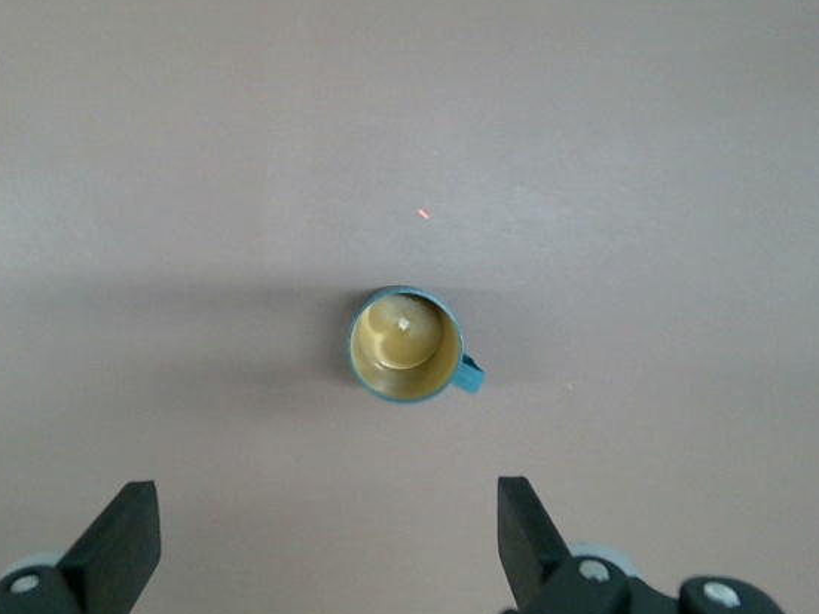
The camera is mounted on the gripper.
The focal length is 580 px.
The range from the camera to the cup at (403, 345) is 48.7 centimetres.
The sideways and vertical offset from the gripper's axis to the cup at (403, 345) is 4.5 centimetres to the right and 3.4 centimetres down.
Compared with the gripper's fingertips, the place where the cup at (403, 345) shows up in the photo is higher.
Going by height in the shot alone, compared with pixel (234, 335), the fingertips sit lower.
